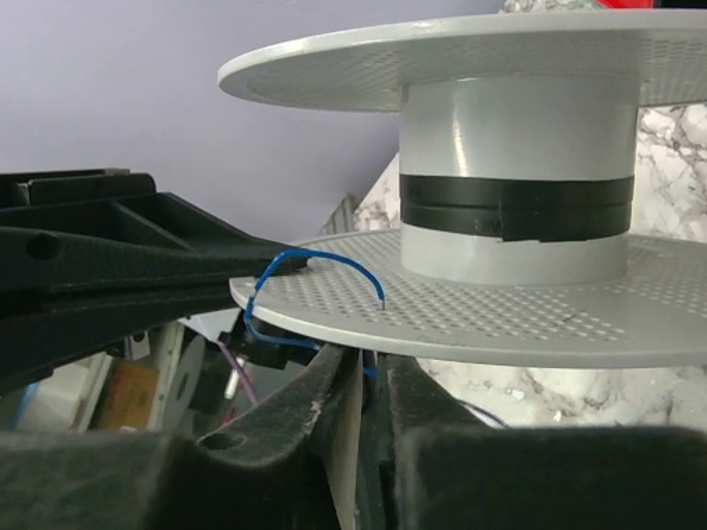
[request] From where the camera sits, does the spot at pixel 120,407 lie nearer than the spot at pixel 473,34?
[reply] no
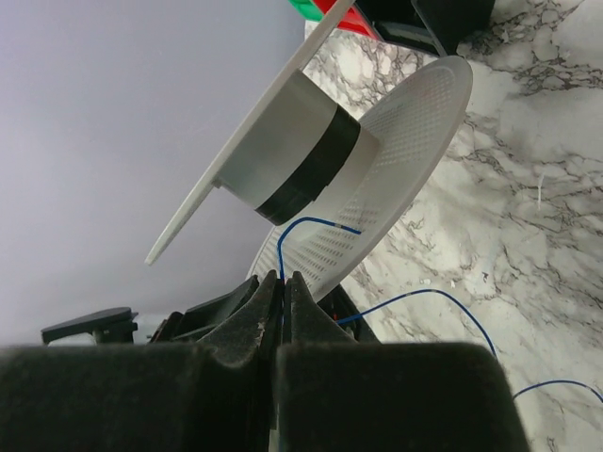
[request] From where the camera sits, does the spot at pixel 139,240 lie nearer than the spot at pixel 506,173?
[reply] no
